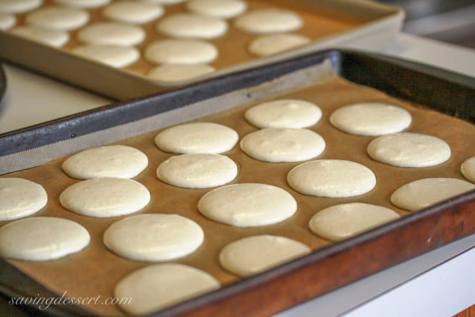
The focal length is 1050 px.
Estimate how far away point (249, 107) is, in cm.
61.2
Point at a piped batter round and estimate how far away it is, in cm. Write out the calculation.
Location: (154, 237)
Edge pixels: (104, 238), (203, 236)
Apparent size = √((203 − 104)² + (238 − 236)²) = 99 px
True size ≈ 4.5 cm
Distance from the camera = focal length × true size ÷ apparent size = 1050 × 4.5 ÷ 99 = 47.7 cm
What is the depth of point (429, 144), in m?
0.56
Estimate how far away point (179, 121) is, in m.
0.59
